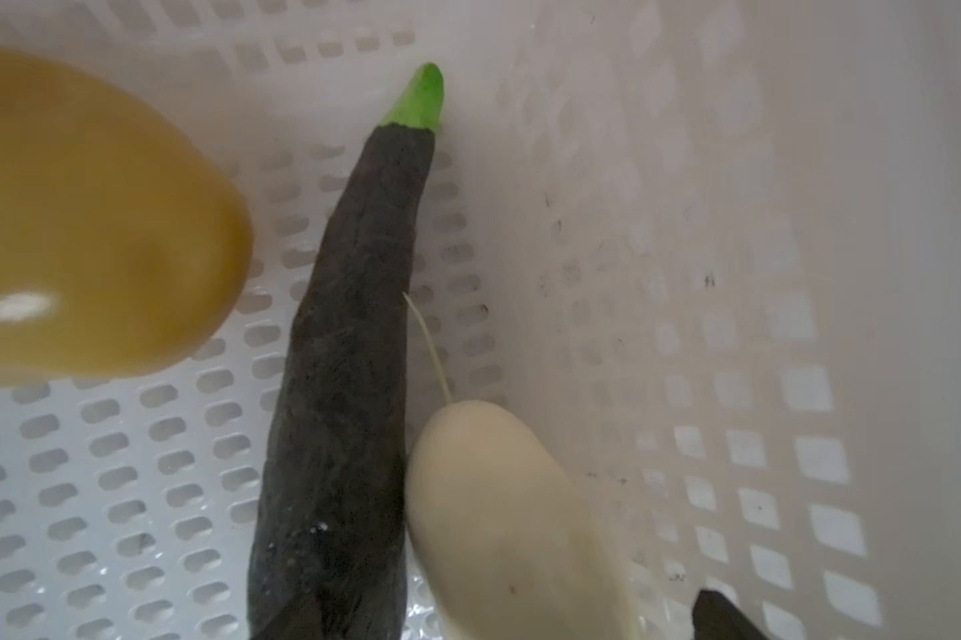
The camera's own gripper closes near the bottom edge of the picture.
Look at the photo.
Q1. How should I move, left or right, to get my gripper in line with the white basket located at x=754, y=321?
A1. right

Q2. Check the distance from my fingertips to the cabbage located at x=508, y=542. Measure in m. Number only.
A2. 0.015

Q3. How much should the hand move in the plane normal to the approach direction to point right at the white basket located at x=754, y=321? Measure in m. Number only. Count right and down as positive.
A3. [0.048, -0.056]

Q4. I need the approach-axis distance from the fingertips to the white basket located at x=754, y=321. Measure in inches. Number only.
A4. 0.7

